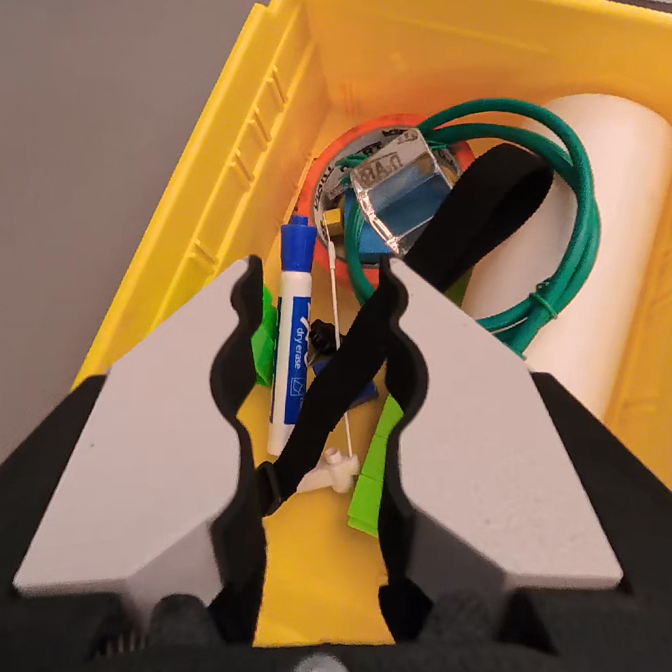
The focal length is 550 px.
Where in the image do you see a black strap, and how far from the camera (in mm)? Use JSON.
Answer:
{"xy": [475, 221], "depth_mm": 210}

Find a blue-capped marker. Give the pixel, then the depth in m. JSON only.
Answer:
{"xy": [292, 333], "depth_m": 0.271}

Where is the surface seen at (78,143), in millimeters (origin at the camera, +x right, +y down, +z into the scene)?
(-169, -127, 348)

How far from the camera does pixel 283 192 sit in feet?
1.003

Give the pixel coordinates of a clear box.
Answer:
(396, 199)

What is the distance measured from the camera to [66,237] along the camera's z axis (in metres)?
0.336

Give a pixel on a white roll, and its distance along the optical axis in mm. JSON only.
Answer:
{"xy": [622, 207], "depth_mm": 229}

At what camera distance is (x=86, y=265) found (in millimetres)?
331

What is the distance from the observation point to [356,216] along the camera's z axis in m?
0.268

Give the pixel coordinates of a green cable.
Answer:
(584, 221)

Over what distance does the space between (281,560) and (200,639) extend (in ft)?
0.781

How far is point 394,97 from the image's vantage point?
303mm

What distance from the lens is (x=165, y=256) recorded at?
0.227 m

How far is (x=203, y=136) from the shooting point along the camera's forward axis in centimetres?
22.4

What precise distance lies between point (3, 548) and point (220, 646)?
0.032 m

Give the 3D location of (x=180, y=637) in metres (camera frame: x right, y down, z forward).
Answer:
(-0.016, 0.031, 0.059)

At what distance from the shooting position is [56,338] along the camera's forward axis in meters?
0.324
